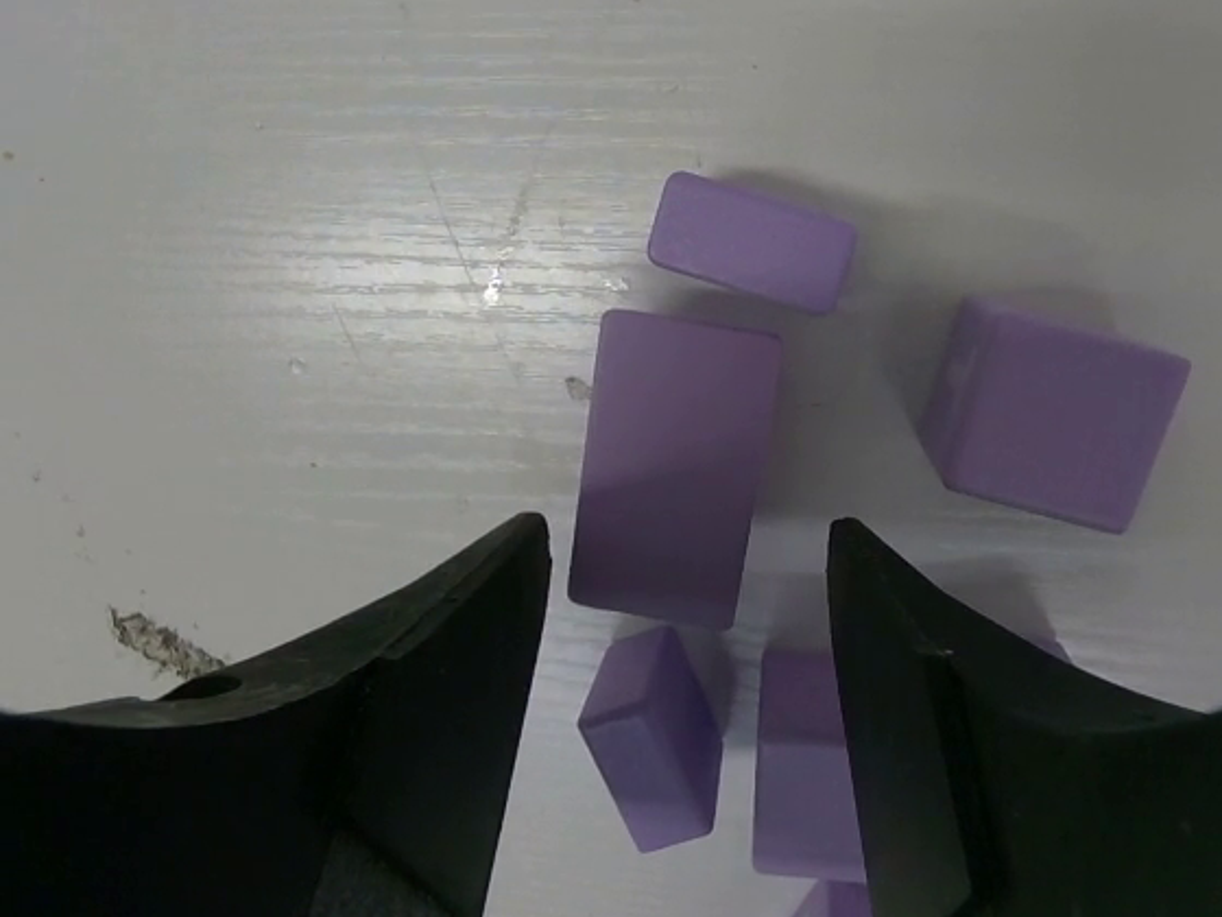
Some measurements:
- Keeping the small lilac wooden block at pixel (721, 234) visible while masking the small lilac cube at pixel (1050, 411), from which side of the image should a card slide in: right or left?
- Right
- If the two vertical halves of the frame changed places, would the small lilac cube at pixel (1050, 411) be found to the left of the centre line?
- Yes
